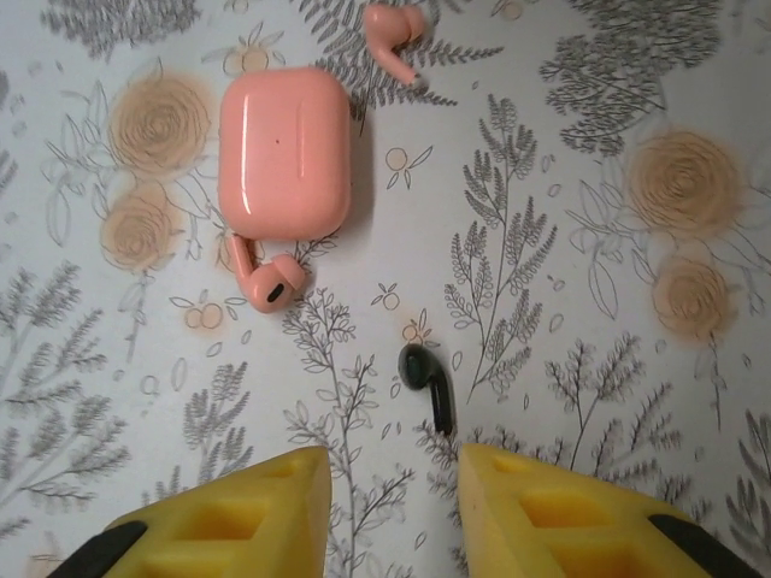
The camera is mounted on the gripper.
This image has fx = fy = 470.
Operator: How far is the black earbud near 422,370 displaced sideways from the gripper fingers (cm)?
Robot: Right 1.0 centimeters
Operator: How far must the end effector move forward until its tips are level with the black earbud near 422,370 (cm)?
Robot: 5.7 centimeters
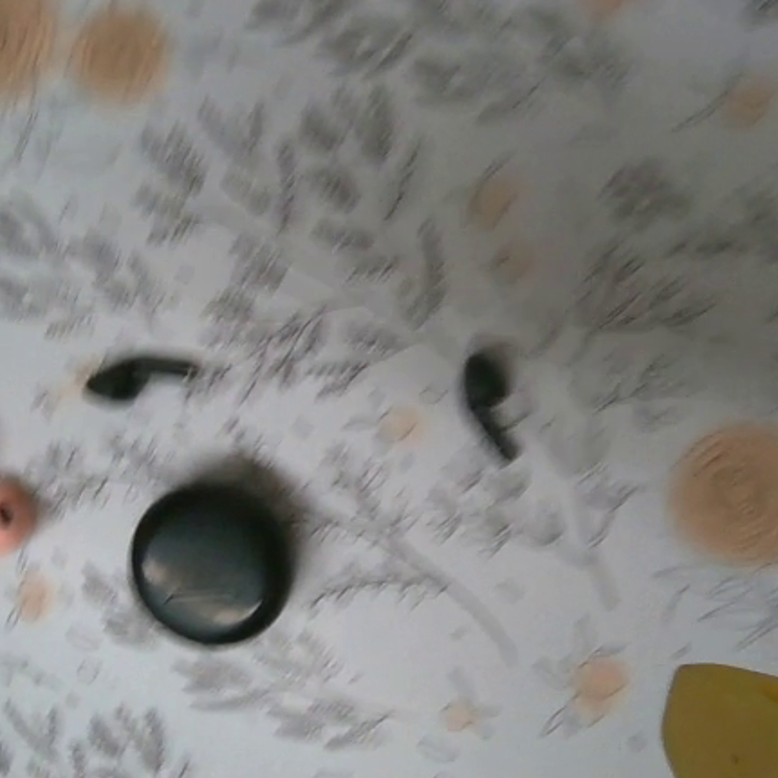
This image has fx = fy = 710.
Operator: How far is the round black disc displaced sideways from the gripper fingers (cm)?
Robot: Left 2.9 centimeters
Operator: How far must the end effector move forward until its tips are level with the round black disc (cm)?
Robot: 10.0 centimeters
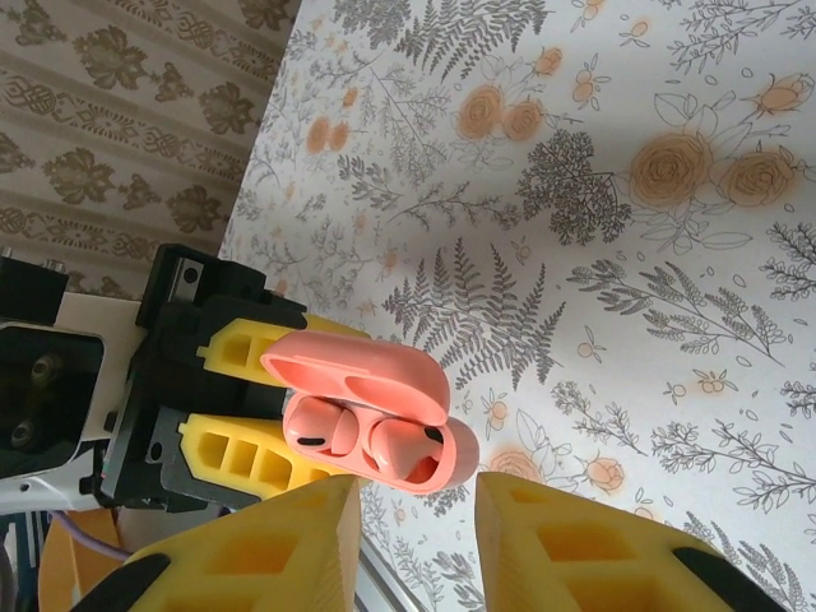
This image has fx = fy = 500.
Operator: How far is the earbud near 321,426 displaced sideways from the gripper fingers (cm)?
Robot: Left 2.6 centimeters
Operator: How far must the end effector move forward until its tips are level with the earbud near 321,426 (cm)?
Robot: 4.5 centimeters
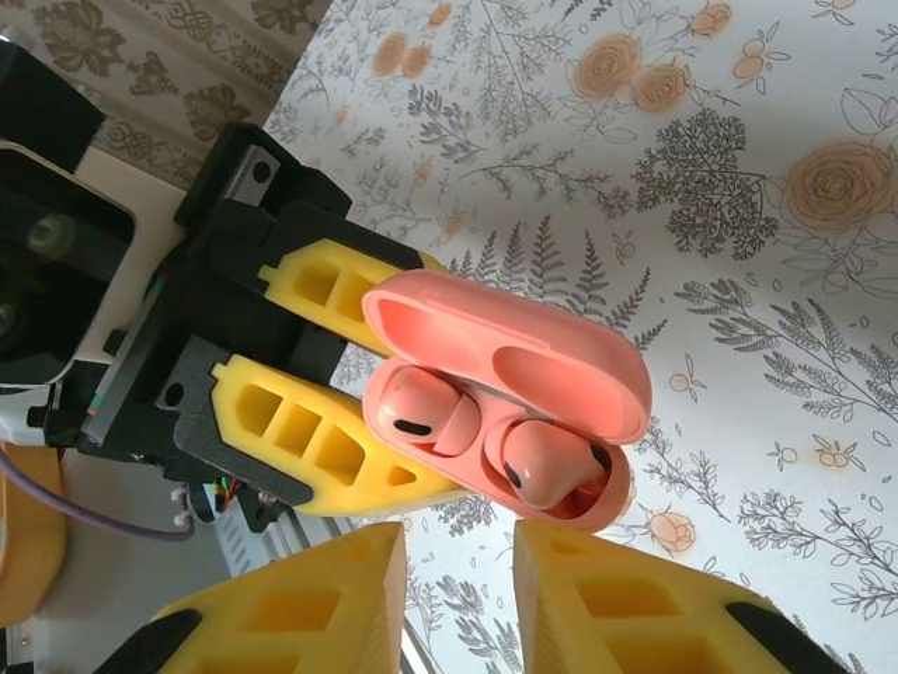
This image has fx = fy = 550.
Operator: How far is the case near 528,358 displaced sideways from the gripper fingers (cm)?
Robot: Right 1.2 centimeters
Operator: How far must the end effector move forward until its tips are level with the case near 528,358 (cm)?
Robot: 1.8 centimeters
